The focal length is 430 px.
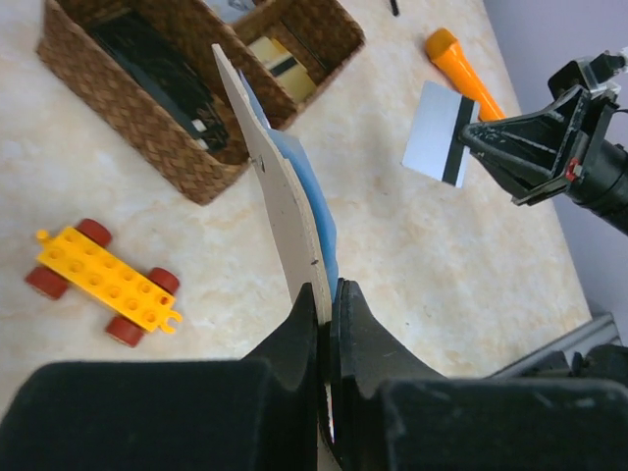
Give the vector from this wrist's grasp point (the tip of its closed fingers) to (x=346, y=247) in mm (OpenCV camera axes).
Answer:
(31, -5, 335)

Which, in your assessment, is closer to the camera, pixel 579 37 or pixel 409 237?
pixel 409 237

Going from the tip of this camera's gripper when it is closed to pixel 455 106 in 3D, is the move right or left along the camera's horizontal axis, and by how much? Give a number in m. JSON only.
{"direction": "right", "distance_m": 0.114}

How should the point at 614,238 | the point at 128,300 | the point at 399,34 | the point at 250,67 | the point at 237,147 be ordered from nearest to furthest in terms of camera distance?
the point at 128,300
the point at 250,67
the point at 237,147
the point at 399,34
the point at 614,238

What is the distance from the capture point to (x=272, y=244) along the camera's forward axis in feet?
1.423

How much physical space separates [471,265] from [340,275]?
0.759 ft

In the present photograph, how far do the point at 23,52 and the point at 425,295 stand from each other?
0.476m

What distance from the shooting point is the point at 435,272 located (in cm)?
55.0

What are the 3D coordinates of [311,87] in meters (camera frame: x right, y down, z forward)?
(-0.002, -0.178, 0.510)

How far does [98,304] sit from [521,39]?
88.7 cm

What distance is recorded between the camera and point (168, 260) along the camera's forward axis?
0.376 meters

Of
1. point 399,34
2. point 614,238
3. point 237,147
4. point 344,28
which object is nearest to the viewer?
point 237,147

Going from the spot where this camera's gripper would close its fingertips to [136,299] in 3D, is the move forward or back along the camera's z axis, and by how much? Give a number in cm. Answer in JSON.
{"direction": "forward", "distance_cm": 17.8}

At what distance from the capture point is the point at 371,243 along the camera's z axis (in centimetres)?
50.5

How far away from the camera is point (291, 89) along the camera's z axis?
49.2 cm

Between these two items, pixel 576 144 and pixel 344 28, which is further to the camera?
pixel 344 28

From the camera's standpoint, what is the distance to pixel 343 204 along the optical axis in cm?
49.9

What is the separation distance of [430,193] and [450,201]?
41mm

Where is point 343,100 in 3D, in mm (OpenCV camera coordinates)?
(39, -174, 544)

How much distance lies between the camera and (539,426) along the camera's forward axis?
0.031 metres

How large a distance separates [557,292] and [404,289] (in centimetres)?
35.3

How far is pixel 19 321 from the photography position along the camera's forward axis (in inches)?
12.22

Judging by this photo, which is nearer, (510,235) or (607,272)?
(510,235)

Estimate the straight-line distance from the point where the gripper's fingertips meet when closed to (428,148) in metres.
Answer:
0.228

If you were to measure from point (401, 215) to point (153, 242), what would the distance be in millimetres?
307

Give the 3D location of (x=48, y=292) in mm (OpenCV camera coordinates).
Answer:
(-185, 40, 303)

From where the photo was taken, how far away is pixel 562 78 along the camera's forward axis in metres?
0.405
